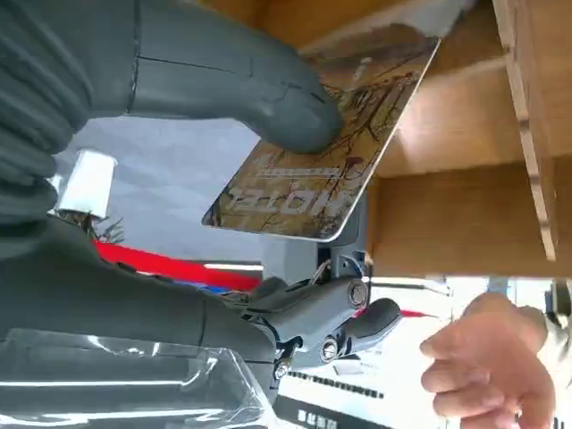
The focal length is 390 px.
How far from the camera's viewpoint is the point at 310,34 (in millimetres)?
137

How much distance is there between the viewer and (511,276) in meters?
0.177

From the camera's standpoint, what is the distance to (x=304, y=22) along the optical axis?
0.139m

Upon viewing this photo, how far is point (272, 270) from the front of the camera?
3.983ft
